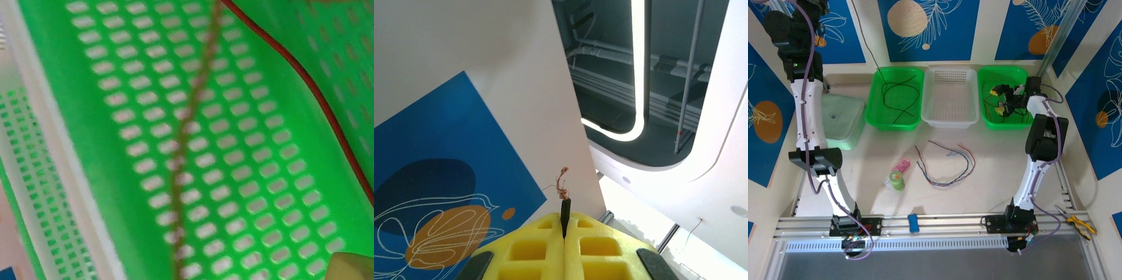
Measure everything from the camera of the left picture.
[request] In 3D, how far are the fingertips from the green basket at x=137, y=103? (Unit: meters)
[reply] approx 0.073 m
